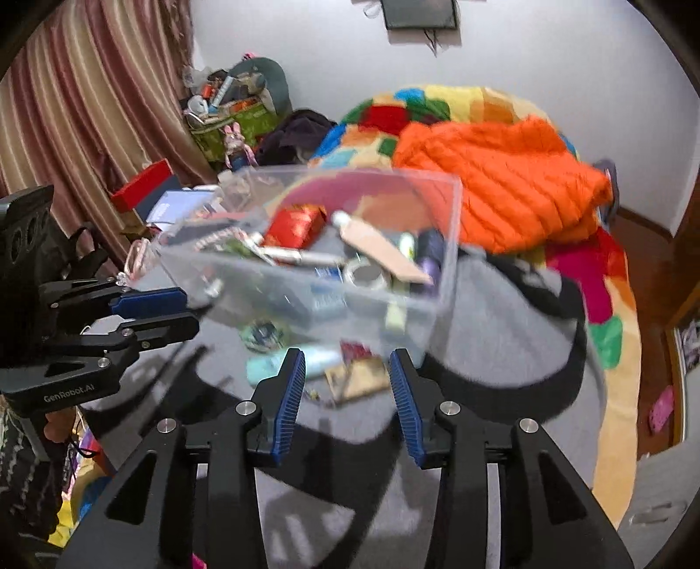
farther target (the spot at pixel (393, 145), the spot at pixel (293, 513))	the spot at pixel (393, 145)
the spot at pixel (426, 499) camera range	119 mm
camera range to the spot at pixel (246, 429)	70 mm
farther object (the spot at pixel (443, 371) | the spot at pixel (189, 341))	the spot at pixel (189, 341)
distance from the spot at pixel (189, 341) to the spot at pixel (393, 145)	661 mm
